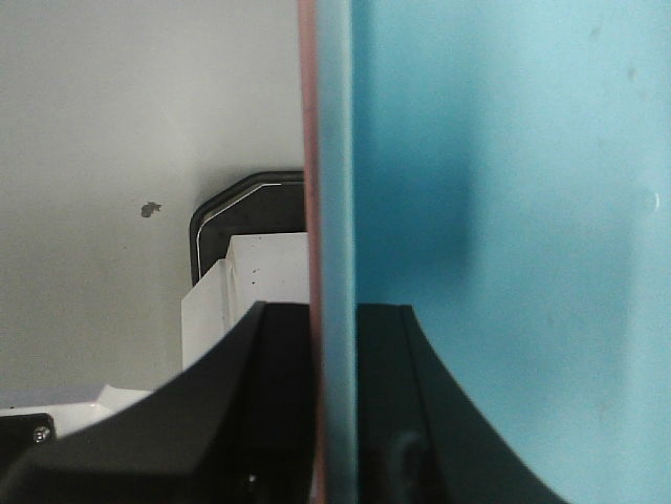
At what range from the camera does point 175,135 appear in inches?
37.44

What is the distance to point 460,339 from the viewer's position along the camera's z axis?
0.570ft

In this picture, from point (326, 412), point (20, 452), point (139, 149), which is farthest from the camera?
point (139, 149)

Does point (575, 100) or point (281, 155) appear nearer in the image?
point (575, 100)

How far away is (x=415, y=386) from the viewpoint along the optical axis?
89mm

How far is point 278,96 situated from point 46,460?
3.281 feet

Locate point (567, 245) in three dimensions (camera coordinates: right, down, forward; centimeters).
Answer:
(8.3, 0.5, 17.7)

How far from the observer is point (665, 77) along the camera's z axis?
0.170m

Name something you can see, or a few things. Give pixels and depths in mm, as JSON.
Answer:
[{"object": "blue box", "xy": [503, 211], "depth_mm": 171}]

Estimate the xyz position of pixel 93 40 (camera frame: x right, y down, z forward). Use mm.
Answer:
(-411, -339, 937)

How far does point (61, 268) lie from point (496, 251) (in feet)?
3.181

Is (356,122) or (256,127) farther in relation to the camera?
(256,127)

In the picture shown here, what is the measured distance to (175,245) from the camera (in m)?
0.989

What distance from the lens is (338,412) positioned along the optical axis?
0.301 ft

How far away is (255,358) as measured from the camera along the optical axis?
0.096m

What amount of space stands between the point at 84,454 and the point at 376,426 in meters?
0.041

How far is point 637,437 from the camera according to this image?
191 millimetres

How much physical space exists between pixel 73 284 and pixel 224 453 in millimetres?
1021
